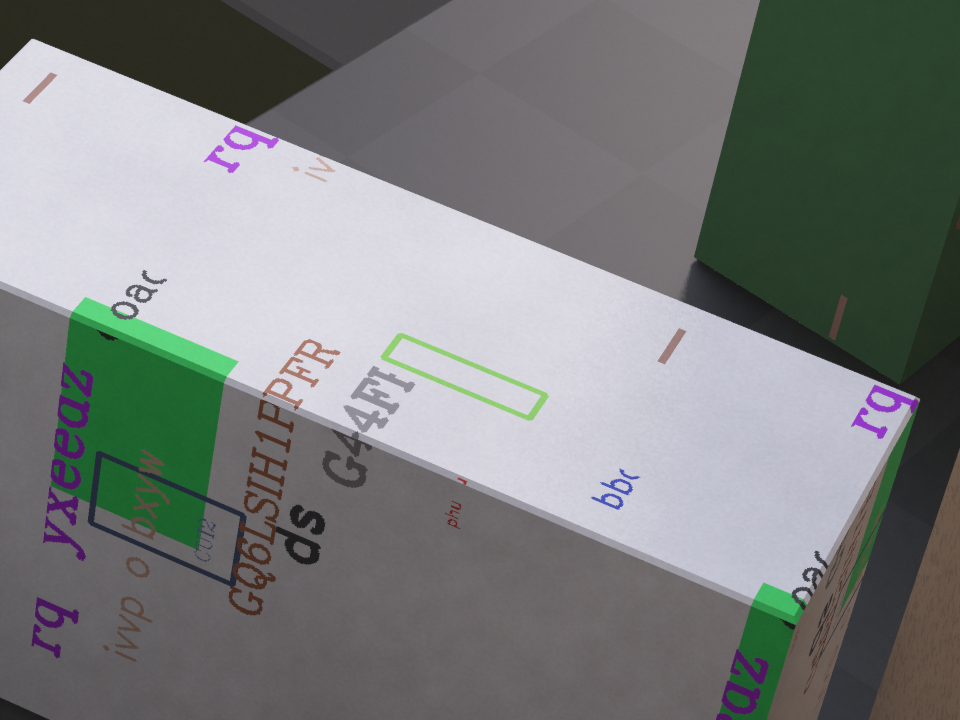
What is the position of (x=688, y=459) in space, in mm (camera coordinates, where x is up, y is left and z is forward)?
(-16, -33, 573)

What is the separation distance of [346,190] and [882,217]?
0.153 meters

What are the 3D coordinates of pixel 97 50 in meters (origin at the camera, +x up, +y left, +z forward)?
(0.182, 0.225, 2.123)

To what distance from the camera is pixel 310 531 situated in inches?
22.89

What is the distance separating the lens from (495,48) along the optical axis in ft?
2.649

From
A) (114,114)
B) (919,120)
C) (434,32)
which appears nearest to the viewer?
(114,114)

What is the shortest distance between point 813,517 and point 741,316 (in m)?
0.186

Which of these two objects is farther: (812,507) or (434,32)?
(434,32)

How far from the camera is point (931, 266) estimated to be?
0.721m

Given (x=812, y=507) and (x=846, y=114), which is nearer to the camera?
(x=812, y=507)

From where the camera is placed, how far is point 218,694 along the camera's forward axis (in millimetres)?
613

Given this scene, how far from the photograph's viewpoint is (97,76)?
62.3cm

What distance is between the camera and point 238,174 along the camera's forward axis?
0.609 metres

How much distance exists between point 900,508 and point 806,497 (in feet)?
0.479

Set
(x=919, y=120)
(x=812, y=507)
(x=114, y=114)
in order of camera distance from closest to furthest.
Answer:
1. (x=812, y=507)
2. (x=114, y=114)
3. (x=919, y=120)

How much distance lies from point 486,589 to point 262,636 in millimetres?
47

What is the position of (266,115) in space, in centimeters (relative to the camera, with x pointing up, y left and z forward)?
(5.3, 4.6, 77.6)

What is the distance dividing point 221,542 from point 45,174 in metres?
0.068

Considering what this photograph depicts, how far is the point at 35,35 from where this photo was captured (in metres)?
2.153

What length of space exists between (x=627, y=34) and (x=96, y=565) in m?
0.258

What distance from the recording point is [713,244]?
2.481 ft

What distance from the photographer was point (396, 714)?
59.7cm

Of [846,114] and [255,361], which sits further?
[846,114]
